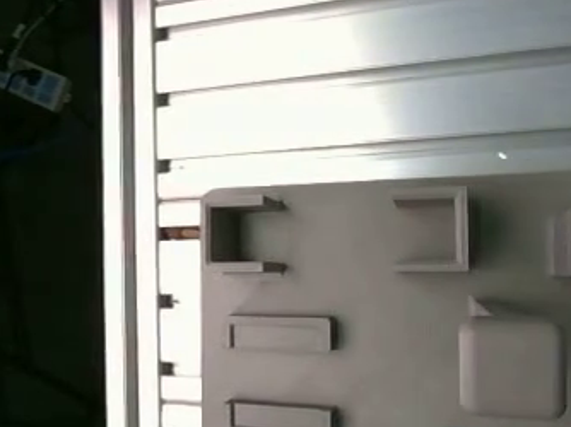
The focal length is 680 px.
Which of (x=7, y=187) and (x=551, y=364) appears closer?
(x=551, y=364)

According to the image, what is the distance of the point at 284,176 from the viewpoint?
1.147 feet

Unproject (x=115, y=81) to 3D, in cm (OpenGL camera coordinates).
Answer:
(-9.2, 7.2, -36.4)

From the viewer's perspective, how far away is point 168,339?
1.152 ft

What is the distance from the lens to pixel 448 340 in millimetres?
322

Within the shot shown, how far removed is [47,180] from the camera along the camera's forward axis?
3.965 feet

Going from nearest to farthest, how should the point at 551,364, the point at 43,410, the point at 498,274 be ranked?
the point at 551,364, the point at 498,274, the point at 43,410

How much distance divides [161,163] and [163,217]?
30mm

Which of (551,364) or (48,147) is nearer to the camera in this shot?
(551,364)

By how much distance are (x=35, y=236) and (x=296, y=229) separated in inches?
38.71

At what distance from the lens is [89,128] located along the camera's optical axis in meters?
1.20

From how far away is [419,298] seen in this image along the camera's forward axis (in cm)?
32.6

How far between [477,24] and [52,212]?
1008mm

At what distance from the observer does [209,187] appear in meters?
0.36

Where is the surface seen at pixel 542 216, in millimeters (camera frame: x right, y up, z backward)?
(114, -2, -322)

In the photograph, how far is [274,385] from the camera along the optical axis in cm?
33.2

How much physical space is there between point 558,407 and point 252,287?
0.555 feet

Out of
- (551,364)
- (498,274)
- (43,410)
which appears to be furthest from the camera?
(43,410)

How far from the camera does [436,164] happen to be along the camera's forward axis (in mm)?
338

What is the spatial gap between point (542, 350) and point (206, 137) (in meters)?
0.21

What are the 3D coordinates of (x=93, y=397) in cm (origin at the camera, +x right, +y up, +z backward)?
(-34.2, -32.9, -116.2)

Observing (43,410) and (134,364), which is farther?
(43,410)

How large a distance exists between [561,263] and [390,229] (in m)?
0.07
